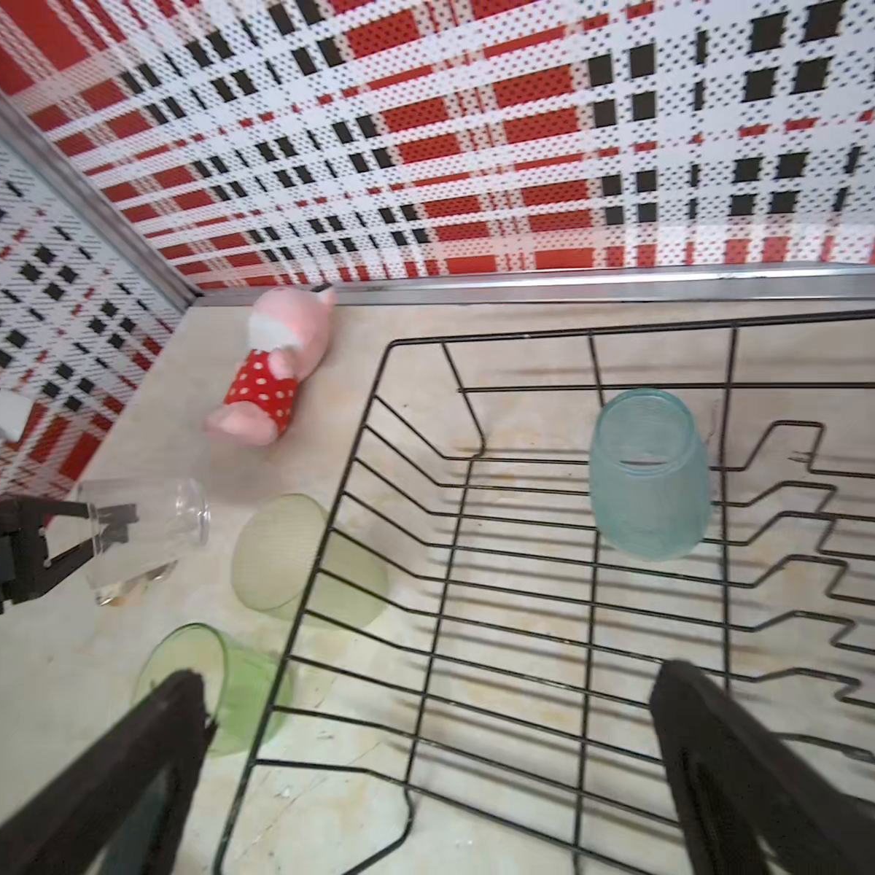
Q: Viewed upside down, would the pale teal frosted tumbler look lower in the photo than the green cup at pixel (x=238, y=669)?
A: Yes
Q: With the picture turned half a revolution, where would the gripper lie relative to the pale teal frosted tumbler, left or right?
A: Right
Q: To centre the pale teal frosted tumbler in the photo, should the camera be panned left or right?
A: Right
Q: If someone blew on the green cup from the side facing away from the middle of the photo, which way would it drift in the image, left or right?
A: Right
Q: If this photo were cropped to just its left half, would most of the green cup survive the crop?
A: Yes
